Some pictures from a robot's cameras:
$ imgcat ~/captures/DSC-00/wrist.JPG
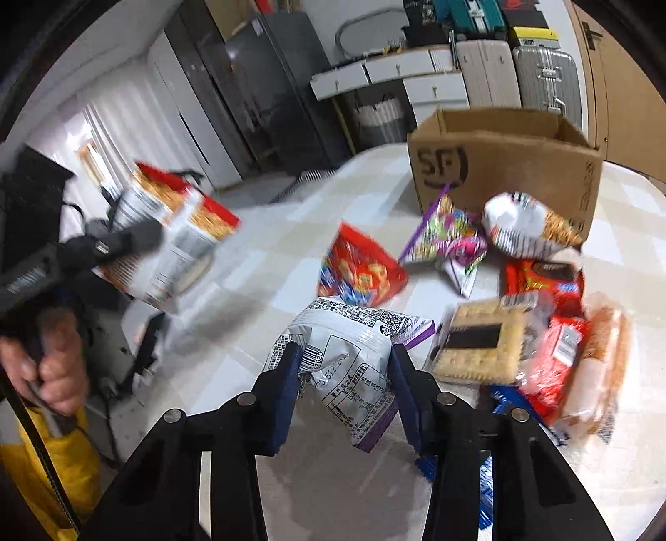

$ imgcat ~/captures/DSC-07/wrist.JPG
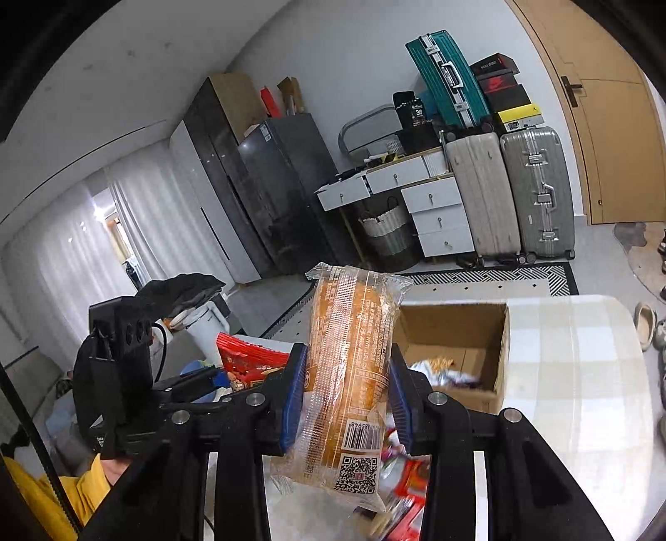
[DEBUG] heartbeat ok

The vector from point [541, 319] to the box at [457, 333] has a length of 17.6 centimeters.
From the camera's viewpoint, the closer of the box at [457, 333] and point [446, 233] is the box at [457, 333].
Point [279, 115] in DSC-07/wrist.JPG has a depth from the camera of 180.9 centimeters.
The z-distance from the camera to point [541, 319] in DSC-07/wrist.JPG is 36.3 centimeters.
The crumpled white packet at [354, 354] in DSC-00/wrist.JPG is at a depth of 11.5 centimeters.
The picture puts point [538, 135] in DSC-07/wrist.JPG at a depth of 78.8 centimeters.
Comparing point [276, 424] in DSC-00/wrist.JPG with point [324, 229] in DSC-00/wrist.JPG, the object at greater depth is point [324, 229] in DSC-00/wrist.JPG.
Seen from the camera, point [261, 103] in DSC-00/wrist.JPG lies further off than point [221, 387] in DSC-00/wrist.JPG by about 139.8 centimeters.
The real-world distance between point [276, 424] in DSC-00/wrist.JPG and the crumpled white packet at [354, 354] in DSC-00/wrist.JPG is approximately 5.4 centimeters.
